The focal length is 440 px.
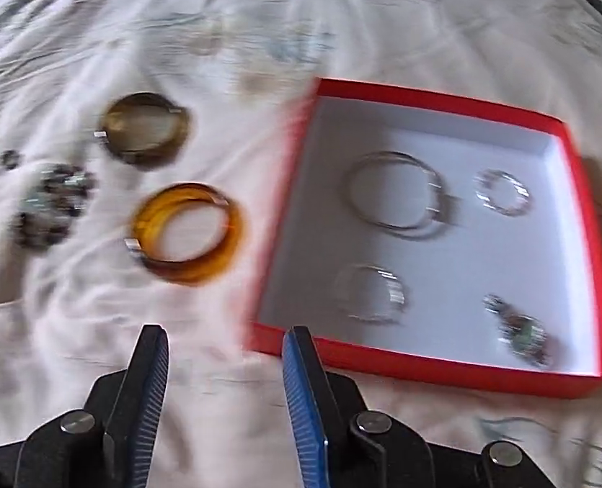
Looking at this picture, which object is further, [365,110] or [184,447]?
[365,110]

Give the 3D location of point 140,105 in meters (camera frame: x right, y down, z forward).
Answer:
(-0.144, -0.127, 0.372)

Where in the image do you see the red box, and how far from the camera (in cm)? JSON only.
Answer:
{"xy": [590, 231], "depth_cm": 24.9}

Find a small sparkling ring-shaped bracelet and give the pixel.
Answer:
(502, 191)

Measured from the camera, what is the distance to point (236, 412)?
0.702ft

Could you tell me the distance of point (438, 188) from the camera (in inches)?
12.17

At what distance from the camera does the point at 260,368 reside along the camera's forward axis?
0.231 metres

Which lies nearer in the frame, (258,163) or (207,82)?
(258,163)

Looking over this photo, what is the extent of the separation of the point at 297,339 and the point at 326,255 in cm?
16.5

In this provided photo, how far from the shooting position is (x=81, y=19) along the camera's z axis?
1.646ft

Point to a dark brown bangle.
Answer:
(146, 137)

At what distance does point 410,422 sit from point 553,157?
23.7cm

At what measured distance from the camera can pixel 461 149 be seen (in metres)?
0.331

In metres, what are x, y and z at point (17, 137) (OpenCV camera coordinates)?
(-0.272, -0.104, 0.360)

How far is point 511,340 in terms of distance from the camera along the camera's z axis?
0.773 ft

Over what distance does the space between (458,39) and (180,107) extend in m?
0.299

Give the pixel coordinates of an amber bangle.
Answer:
[186,242]

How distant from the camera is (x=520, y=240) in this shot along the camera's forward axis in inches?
11.18

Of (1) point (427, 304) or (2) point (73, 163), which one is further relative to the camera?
(2) point (73, 163)

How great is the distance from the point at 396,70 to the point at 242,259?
0.234 meters

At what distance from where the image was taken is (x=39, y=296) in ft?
0.893
